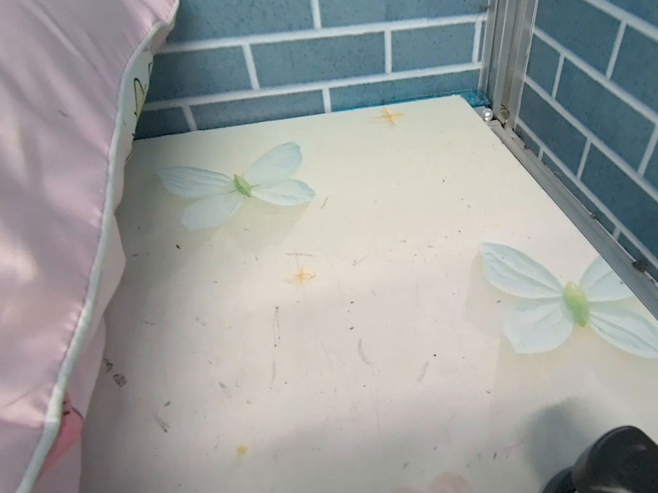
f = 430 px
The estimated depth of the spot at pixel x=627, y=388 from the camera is 7.5 inches.
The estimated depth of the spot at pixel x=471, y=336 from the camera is 8.8 inches.
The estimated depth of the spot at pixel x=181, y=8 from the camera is 15.0 inches.
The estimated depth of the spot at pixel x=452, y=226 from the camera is 11.6 inches.
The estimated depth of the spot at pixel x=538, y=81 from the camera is 15.7 inches.
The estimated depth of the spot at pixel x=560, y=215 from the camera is 11.5 inches.
